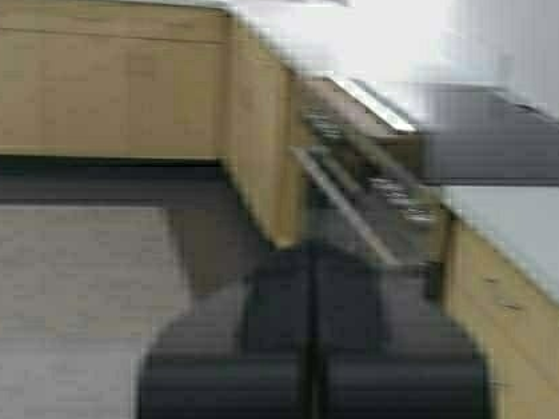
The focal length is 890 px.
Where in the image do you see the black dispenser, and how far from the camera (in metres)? I can't spot any black dispenser.
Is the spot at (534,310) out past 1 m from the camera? yes
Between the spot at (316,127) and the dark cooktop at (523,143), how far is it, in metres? It comes to 0.57 m.
